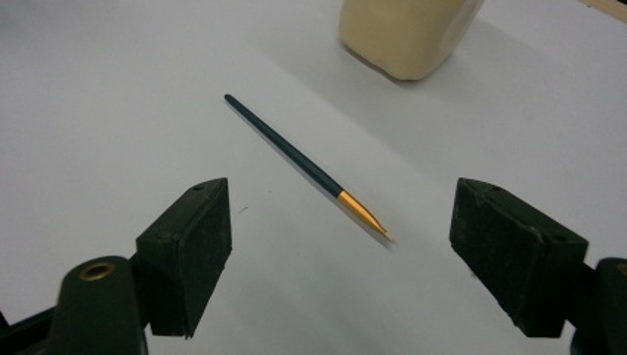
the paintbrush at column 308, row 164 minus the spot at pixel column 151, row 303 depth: 14 cm.
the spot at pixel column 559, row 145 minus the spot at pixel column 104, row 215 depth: 5 cm.
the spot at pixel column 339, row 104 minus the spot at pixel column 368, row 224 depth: 5 cm.
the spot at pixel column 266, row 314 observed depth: 17 cm.
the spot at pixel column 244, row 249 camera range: 18 cm.
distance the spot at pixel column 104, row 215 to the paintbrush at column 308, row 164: 12 cm.
